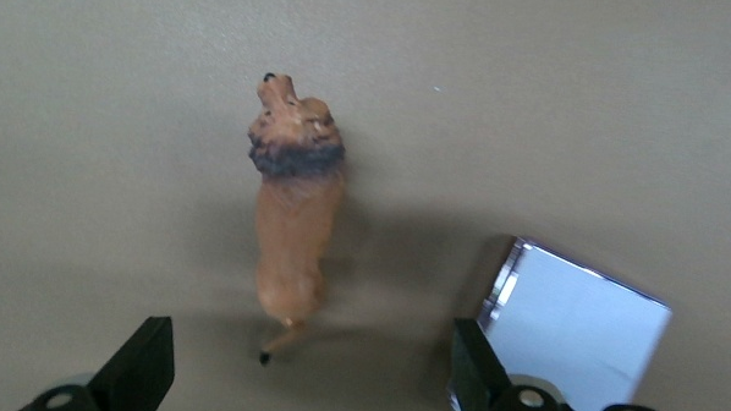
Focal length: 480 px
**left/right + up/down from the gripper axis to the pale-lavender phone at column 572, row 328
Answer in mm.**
The gripper should go 111 millimeters right and 20 millimeters down.

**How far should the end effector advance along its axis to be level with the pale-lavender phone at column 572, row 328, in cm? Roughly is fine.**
Around 4 centimeters to go.

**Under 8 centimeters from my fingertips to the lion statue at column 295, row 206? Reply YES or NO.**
YES

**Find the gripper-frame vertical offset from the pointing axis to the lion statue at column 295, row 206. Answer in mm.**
The gripper's vertical error to the lion statue at column 295, row 206, expressed in its own frame, is 42 millimeters up.

